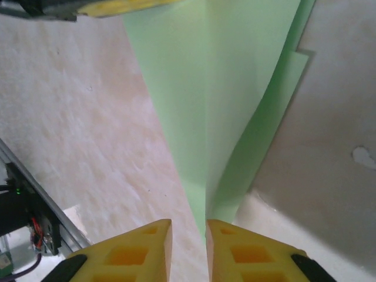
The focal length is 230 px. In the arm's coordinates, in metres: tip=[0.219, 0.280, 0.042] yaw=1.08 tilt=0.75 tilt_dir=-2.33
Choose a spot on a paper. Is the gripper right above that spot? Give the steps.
Paper: pixel (217, 88)
Where the gripper would land: (229, 202)
Error right in the picture: about -0.008 m
Error up in the picture: about 0.056 m
Picture right, in the arm's axes = (cos(yaw), sin(yaw)) = (cos(1.08), sin(1.08)) = (0.471, 0.882)
Picture up, in the arm's axes = (-sin(yaw), cos(yaw)) = (-0.882, 0.471)
Move = error right * picture right + error up * picture up = -0.008 * (0.471, 0.882) + 0.056 * (-0.882, 0.471) = (-0.053, 0.019) m
New position = tip + move = (0.219, 0.280) + (-0.053, 0.019) = (0.166, 0.299) m
Distance to move = sqrt((-0.053)^2 + 0.019^2) = 0.056 m
Lined up (within 0.02 m)? 0.056 >= 0.02, so no
